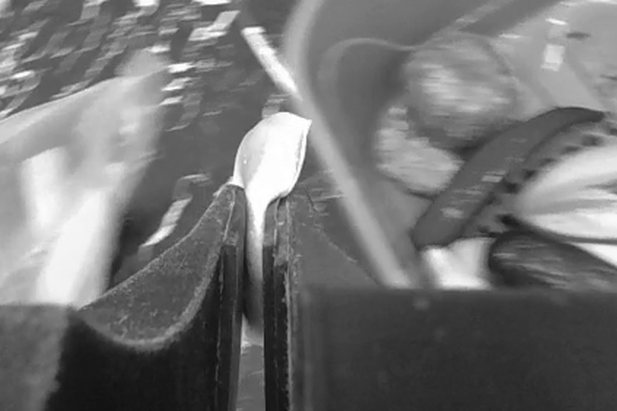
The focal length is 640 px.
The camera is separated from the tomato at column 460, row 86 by 39.7 cm.
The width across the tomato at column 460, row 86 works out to 7.7 cm.
